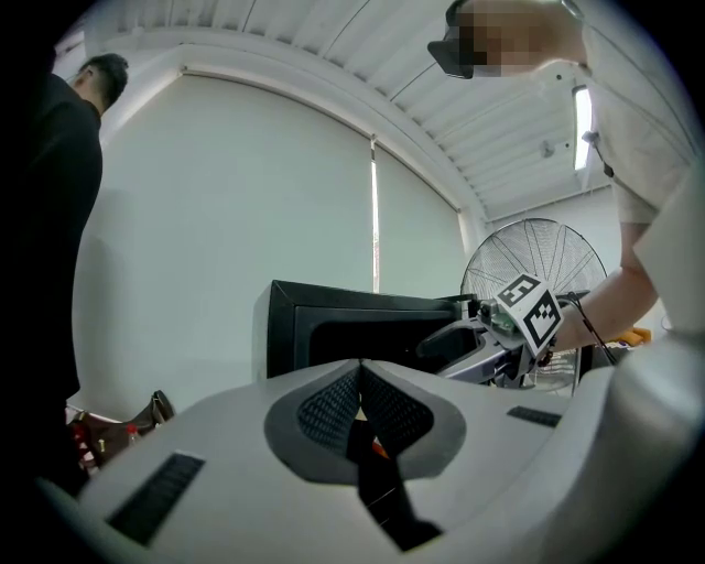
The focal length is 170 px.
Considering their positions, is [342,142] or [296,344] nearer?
[296,344]

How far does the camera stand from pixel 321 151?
0.923 m

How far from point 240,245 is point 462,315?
0.801 meters

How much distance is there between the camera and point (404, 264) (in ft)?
3.959

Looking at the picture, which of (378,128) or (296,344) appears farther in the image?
(378,128)

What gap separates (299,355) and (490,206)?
11.792ft

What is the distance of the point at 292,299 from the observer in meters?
0.135

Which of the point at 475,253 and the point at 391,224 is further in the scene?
the point at 391,224

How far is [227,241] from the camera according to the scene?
1.902 feet

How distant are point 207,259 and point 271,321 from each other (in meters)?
0.663

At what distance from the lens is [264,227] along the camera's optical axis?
26.84 inches

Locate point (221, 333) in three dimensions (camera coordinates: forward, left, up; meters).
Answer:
(0.530, 0.515, -0.207)

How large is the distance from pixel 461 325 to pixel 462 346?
0.120 feet

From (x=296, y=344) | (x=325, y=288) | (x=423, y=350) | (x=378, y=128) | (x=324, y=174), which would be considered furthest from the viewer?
(x=378, y=128)

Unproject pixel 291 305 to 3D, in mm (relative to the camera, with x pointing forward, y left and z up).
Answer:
(133, 53, -21)

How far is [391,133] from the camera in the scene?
125.8 centimetres

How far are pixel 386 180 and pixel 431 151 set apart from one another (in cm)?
89.4

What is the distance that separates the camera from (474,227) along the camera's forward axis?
6.645 feet

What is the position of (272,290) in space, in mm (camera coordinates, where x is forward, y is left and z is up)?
(127, 67, -8)

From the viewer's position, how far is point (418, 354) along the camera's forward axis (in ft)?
0.816

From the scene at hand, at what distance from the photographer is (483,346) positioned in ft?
0.559

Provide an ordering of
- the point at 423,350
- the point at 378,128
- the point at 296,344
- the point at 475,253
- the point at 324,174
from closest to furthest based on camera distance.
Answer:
the point at 296,344 < the point at 423,350 < the point at 475,253 < the point at 324,174 < the point at 378,128

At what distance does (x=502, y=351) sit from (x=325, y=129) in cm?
151.4
